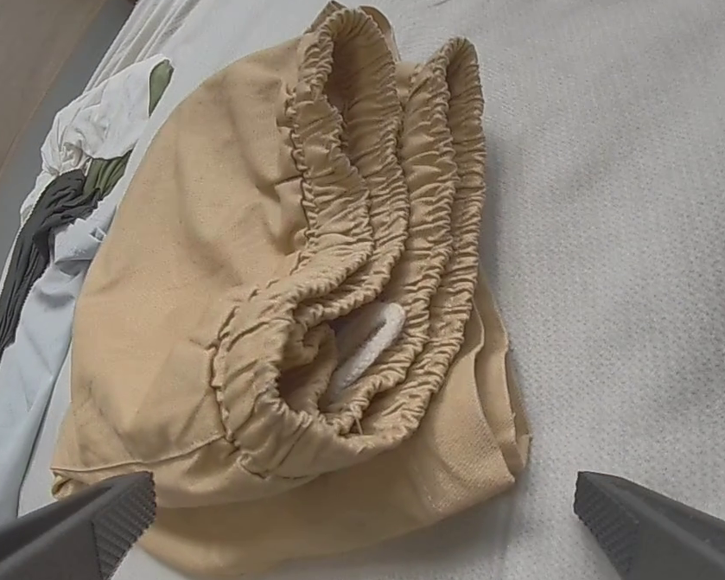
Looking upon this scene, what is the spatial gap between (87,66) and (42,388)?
1.03 m

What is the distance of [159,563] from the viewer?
0.645 ft

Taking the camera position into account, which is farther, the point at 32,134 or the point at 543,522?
the point at 32,134

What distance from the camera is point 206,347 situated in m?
0.10

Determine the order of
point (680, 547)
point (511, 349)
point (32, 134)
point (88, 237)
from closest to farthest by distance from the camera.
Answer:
point (680, 547)
point (511, 349)
point (88, 237)
point (32, 134)

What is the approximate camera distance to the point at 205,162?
0.680ft

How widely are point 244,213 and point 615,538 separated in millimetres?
166

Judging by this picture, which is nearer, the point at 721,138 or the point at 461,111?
the point at 721,138

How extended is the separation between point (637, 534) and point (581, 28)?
0.16 m

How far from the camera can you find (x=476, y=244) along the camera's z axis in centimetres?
12.7

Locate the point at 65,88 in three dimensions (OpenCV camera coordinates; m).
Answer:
(-0.777, -0.511, 0.961)

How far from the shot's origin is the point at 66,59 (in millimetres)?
932

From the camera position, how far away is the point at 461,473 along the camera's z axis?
0.332ft

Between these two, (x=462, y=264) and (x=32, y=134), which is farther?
(x=32, y=134)

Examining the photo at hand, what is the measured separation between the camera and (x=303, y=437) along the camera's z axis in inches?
3.64

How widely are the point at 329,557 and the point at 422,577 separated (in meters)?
0.04

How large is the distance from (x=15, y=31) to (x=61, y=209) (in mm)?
842

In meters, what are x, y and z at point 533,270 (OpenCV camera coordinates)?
(0.050, -0.005, 0.126)

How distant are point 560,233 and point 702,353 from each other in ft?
0.17

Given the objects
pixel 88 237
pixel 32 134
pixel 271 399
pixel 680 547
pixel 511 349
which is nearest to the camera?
pixel 680 547

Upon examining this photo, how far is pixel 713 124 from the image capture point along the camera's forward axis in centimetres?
9.8

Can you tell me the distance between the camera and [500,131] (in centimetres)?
14.8

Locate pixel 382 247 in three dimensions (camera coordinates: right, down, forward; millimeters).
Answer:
(6, -12, 132)
